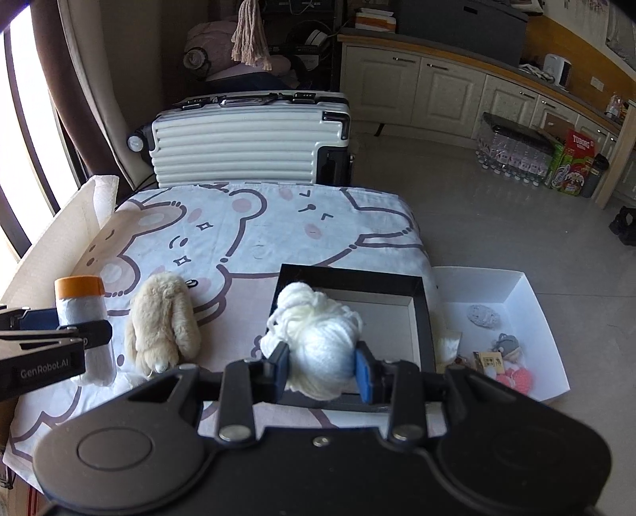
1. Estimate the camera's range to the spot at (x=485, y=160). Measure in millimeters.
The spot at (x=485, y=160) is at a depth of 1222 millimeters.
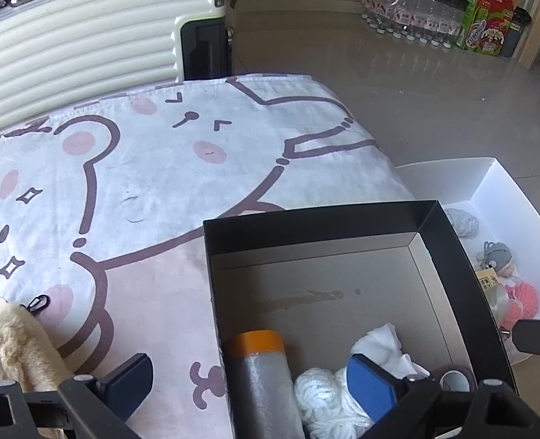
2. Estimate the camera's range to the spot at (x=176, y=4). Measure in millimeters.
The spot at (x=176, y=4) is at a depth of 401 millimeters.
